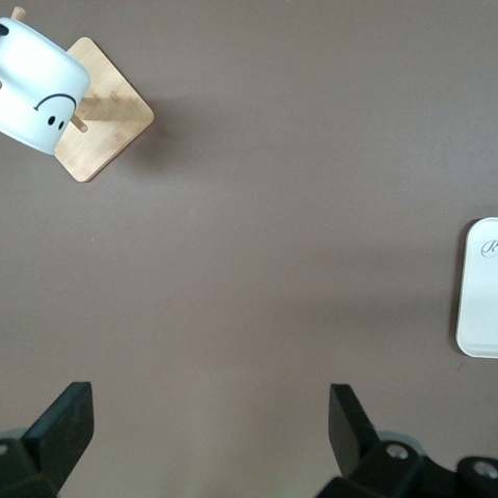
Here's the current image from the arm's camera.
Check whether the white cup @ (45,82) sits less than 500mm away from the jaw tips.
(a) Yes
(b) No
(a)
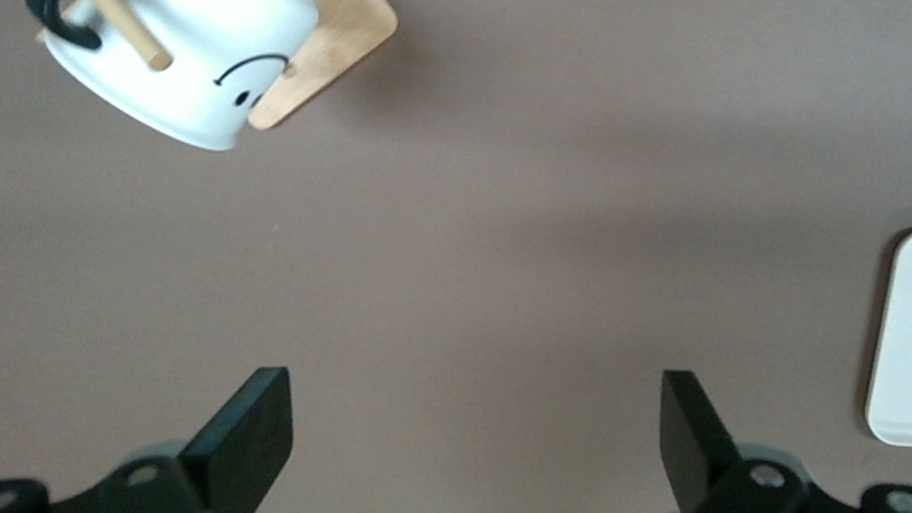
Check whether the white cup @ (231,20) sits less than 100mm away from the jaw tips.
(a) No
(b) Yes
(a)
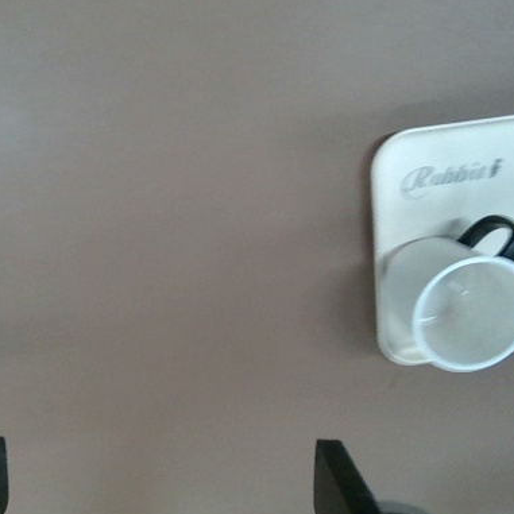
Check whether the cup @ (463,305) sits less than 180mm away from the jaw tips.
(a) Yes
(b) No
(b)
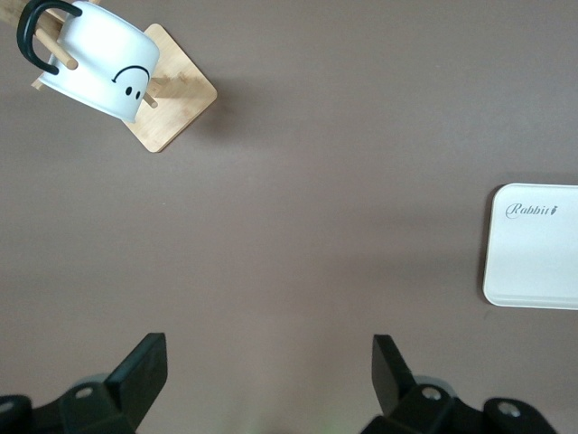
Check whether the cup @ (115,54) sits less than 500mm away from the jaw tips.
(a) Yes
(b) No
(a)
